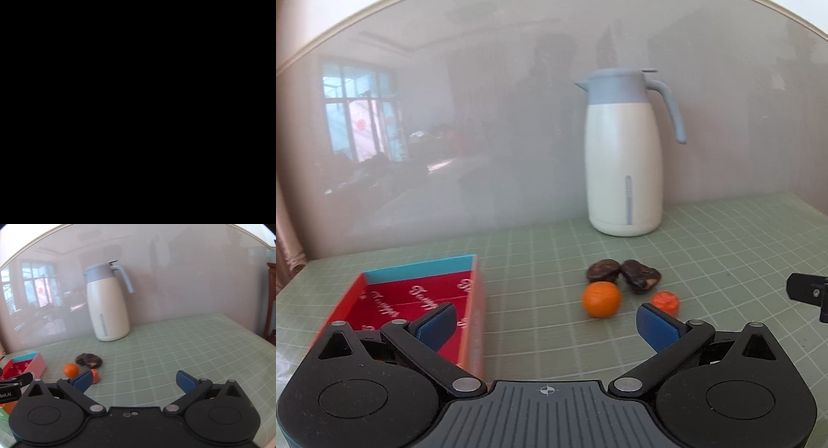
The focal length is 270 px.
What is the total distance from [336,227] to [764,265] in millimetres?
838

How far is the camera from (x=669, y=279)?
12.26 inches

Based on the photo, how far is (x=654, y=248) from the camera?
38.1 centimetres

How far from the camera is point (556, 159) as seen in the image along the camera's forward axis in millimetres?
504

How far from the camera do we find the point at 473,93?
450 millimetres

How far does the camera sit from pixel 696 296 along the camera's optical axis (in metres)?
0.273

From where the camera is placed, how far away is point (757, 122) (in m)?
0.482

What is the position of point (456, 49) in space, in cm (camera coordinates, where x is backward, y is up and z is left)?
(-41.4, 32.7, 17.5)

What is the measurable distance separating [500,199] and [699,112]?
443 mm

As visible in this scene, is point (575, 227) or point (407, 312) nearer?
point (407, 312)

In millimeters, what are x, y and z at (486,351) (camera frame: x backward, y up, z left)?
(-241, -123, 63)

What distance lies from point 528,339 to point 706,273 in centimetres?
23.3

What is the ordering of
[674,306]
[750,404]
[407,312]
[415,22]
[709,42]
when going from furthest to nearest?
[709,42] → [415,22] → [407,312] → [674,306] → [750,404]

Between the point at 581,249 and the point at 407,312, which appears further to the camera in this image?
the point at 581,249

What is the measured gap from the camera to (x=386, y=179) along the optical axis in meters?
0.489

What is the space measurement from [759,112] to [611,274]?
55.9 centimetres

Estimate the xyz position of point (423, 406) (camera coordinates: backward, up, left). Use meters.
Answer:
(-0.046, -0.040, 0.029)

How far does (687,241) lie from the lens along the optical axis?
38.5cm

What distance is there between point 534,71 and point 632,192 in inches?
10.89

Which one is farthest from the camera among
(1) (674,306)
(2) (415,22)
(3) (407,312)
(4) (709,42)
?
(4) (709,42)

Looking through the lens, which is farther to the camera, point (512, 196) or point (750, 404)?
point (512, 196)

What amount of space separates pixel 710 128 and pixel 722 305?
403 millimetres

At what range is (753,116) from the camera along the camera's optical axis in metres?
0.476
